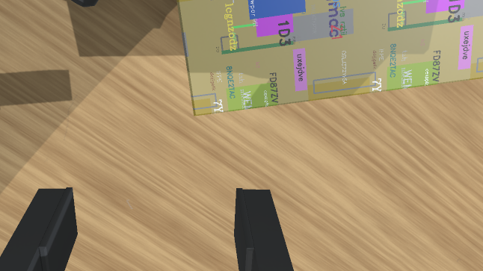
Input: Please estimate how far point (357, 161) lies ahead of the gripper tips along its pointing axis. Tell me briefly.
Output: 125 mm or so.
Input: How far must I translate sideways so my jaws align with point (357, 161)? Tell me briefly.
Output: 110 mm to the right, more or less.
